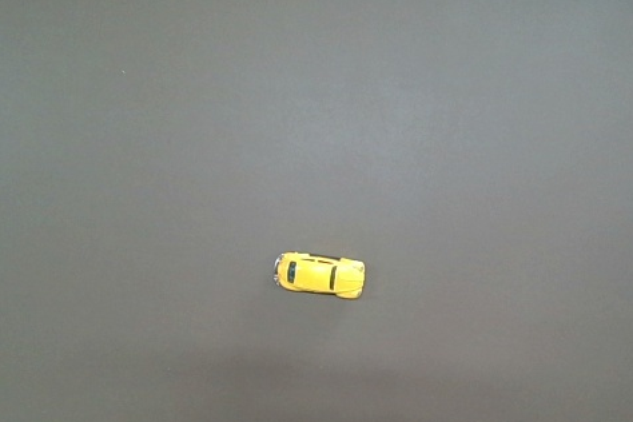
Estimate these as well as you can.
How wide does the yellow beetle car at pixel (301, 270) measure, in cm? In reality, the yellow beetle car at pixel (301, 270) is 4.5 cm wide.
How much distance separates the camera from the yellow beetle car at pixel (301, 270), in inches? Seen from the camera, the yellow beetle car at pixel (301, 270) lies at a depth of 24.1 in.
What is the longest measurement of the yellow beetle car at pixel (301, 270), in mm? Measured along its longest side, the yellow beetle car at pixel (301, 270) is about 106 mm.
